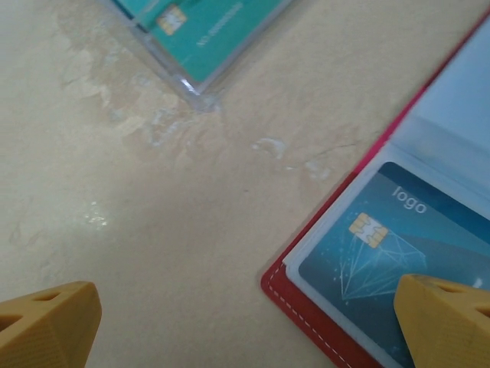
- Relative to the blue credit card at pixel (383,245), is steering to the right a move away from or toward it?
= toward
- Should the gripper head right in the camera's view if it wants to get sideways closer to the blue credit card at pixel (383,245)?
= yes
